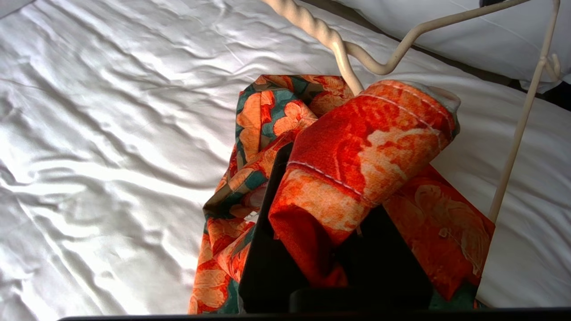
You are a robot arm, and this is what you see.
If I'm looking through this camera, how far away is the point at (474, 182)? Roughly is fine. The photo places the point at (474, 182) at a depth of 34 centimetres.
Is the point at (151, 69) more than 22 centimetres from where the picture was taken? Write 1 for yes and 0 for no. 1
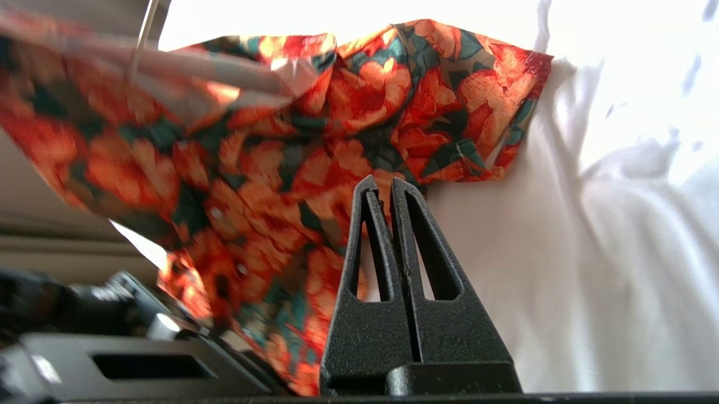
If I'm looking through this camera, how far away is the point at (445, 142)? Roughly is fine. The photo places the point at (445, 142) at a depth of 36 centimetres.
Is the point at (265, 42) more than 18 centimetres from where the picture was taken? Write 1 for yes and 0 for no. 1
